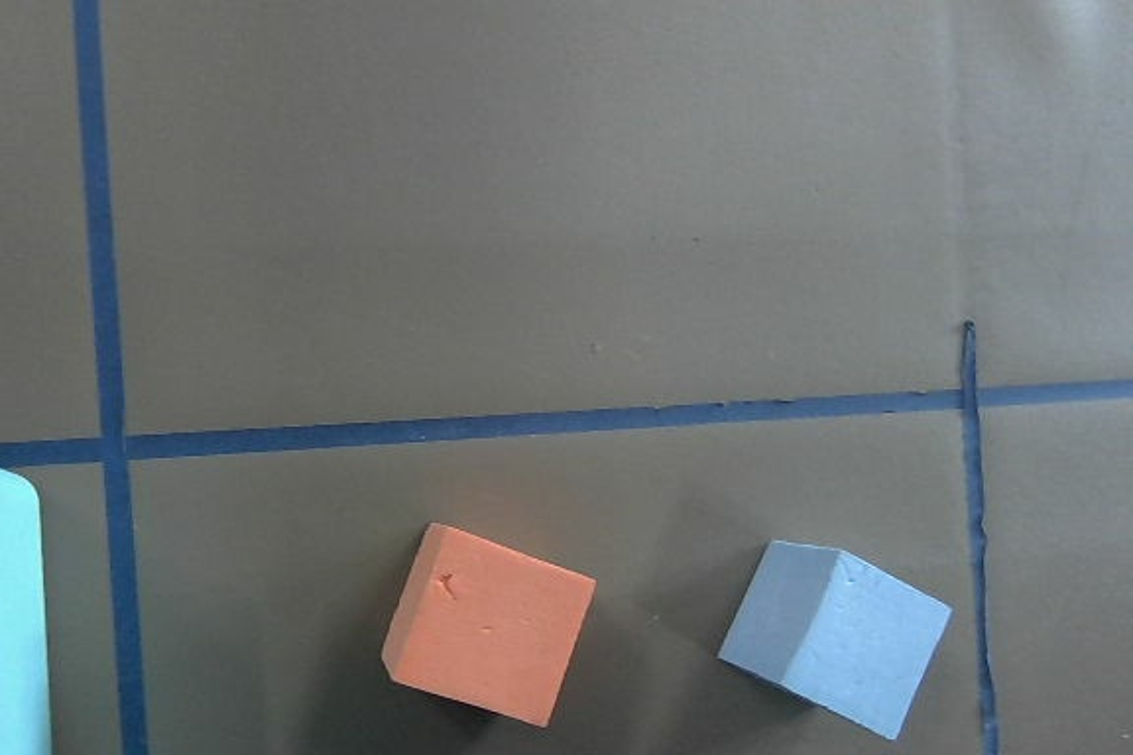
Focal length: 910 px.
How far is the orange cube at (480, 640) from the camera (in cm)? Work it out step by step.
Actual size ~ 5.9 cm
Edges: (460, 701), (511, 550)
Size in pixels = sqrt((511 - 460)**2 + (701 - 550)**2) = 159 px
Distance = focal length * actual size / size in pixels = 910 * 5.9 / 159 = 33.8 cm
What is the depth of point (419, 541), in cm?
39.6
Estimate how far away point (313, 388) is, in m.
0.387
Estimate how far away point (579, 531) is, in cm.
41.3
